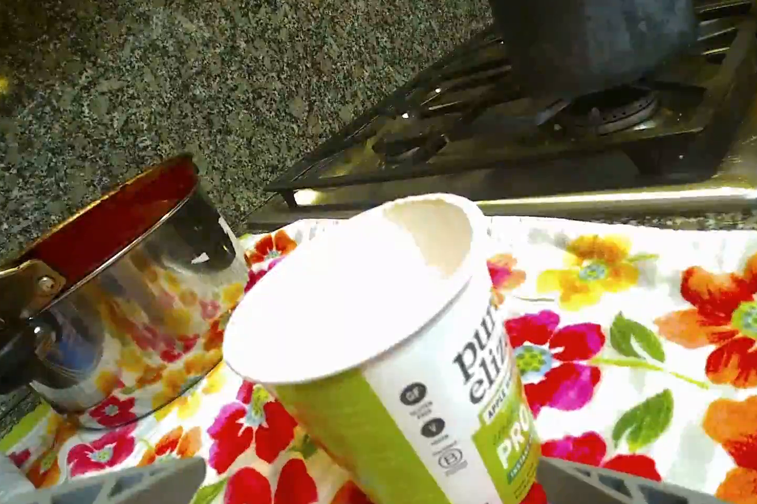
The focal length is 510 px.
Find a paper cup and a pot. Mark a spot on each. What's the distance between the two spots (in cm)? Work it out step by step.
Paper cup: pixel (428, 413), depth ≈ 13.3 cm
Pot: pixel (110, 312), depth ≈ 29.9 cm
Offset across the image ≈ 17.4 cm
Depth offset = 29.9 − 13.3 = 16.6 cm
Straight-line distance = √(offset across the image² + depth offset²) = √(17.4² + 16.6²) = 24.0 cm
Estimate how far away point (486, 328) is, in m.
0.135
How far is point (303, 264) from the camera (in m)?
0.183
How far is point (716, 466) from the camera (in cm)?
14.7
